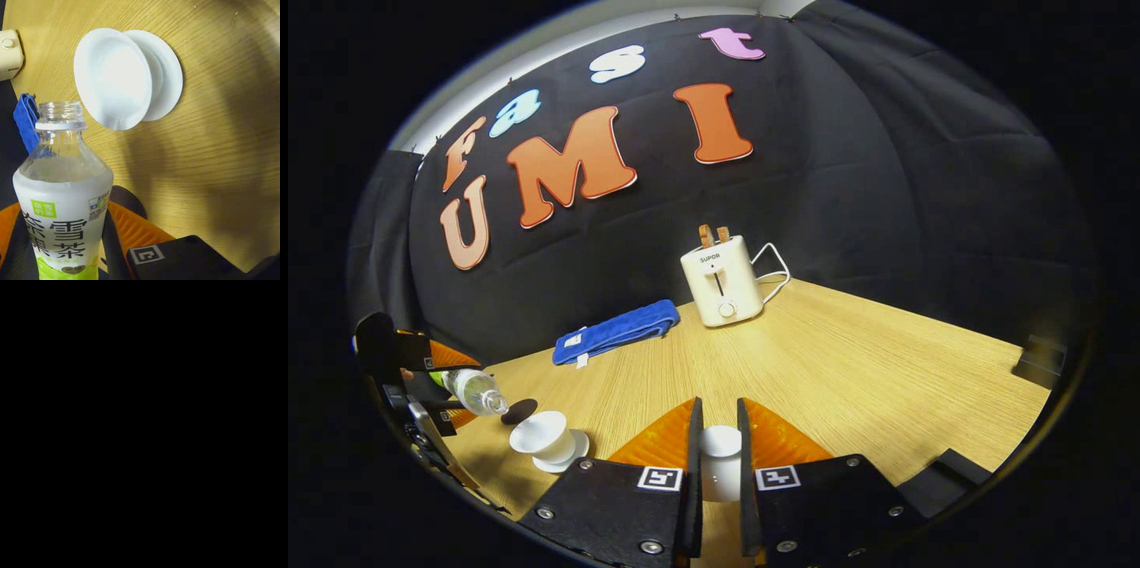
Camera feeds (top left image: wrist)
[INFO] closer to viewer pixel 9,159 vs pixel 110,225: pixel 110,225
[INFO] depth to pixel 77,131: 4 inches
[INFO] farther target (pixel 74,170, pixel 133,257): pixel 74,170
